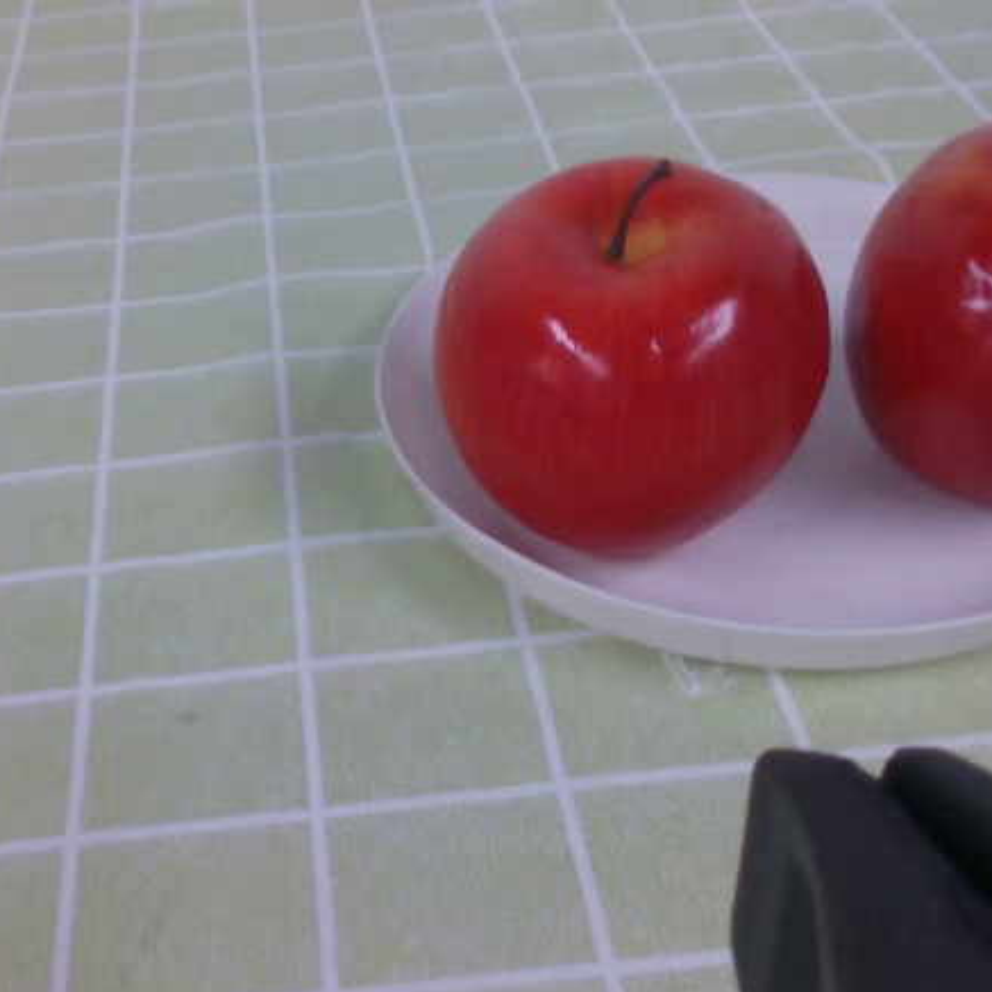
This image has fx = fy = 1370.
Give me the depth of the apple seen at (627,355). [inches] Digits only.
10.3

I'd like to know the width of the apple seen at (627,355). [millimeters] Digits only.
81

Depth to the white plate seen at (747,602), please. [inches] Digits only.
11.7

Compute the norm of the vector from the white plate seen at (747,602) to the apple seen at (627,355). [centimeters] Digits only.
6.9

